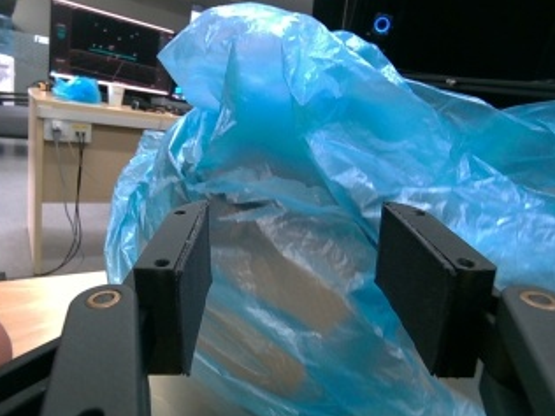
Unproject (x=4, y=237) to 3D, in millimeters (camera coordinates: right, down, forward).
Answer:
(-1373, 150, 1845)

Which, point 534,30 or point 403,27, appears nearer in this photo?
point 534,30

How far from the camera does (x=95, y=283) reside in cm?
55.0

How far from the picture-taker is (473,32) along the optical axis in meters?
1.287

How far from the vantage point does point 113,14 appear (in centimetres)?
182.7

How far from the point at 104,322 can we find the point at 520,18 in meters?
1.491

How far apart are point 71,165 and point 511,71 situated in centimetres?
160.2

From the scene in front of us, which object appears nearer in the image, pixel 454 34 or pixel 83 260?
pixel 454 34

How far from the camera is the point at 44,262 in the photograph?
166.4 centimetres

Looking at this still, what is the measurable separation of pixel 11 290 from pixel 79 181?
116.9cm

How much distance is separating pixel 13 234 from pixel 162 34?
4.291 ft

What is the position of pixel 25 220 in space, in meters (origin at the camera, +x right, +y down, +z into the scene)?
(-1.420, 0.069, 2.075)

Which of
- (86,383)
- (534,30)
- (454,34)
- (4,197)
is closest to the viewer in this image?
(86,383)

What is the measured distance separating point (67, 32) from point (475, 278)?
208.0 centimetres

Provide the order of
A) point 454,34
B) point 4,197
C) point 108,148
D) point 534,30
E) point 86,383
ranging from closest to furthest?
point 86,383
point 534,30
point 454,34
point 108,148
point 4,197

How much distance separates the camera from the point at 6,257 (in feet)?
5.502

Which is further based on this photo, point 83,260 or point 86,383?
point 83,260

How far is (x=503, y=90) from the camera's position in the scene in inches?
44.08

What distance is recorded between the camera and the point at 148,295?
7.2 cm

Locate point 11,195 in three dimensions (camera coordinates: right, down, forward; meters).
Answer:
(-1.717, -0.079, 2.372)

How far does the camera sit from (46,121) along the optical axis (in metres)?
1.417

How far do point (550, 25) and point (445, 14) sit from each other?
34.2 cm

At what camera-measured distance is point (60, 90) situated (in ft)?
5.193
